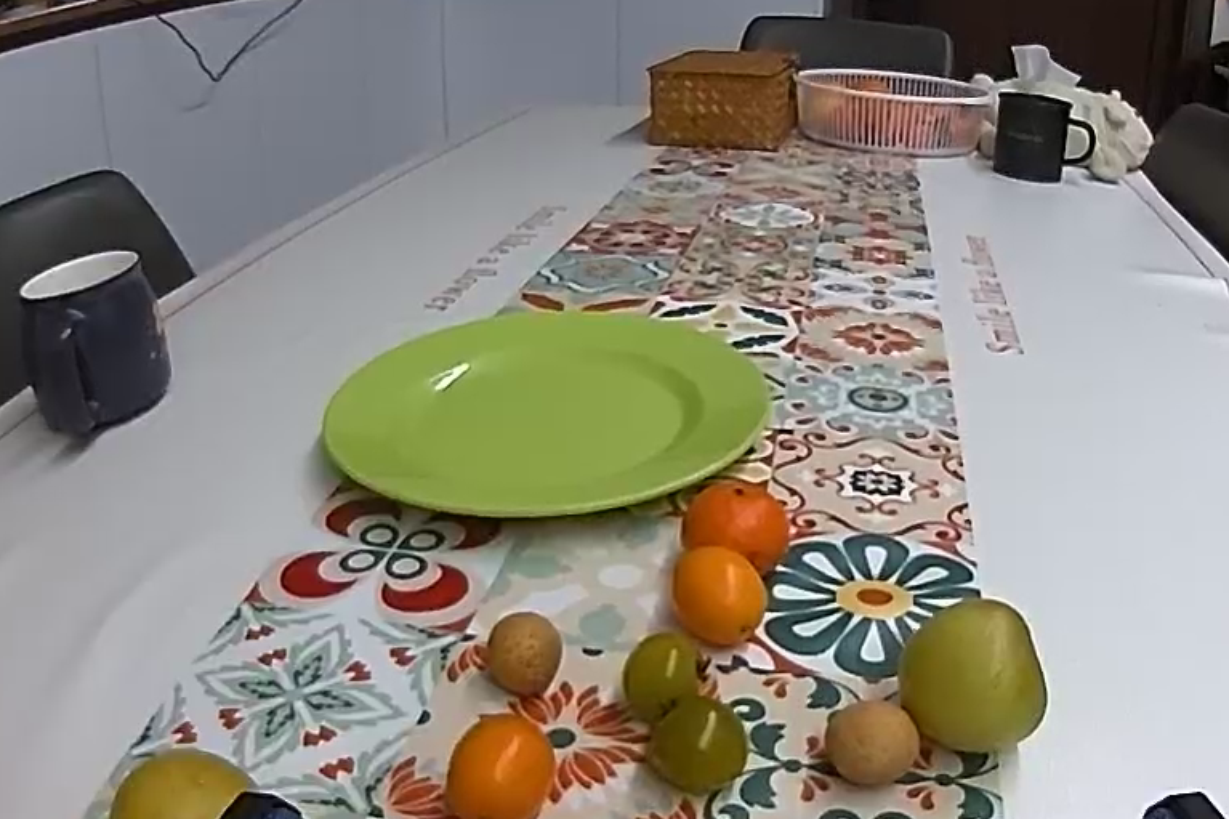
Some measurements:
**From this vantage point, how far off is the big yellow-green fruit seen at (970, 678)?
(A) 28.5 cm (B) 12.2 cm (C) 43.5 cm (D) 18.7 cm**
A

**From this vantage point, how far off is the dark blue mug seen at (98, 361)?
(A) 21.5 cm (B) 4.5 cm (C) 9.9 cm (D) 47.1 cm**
D

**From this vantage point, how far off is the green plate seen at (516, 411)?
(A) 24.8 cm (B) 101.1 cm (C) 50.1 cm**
C

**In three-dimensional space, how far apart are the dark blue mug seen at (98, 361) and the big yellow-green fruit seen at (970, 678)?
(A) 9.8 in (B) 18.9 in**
B

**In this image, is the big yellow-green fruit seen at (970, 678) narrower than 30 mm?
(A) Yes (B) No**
B

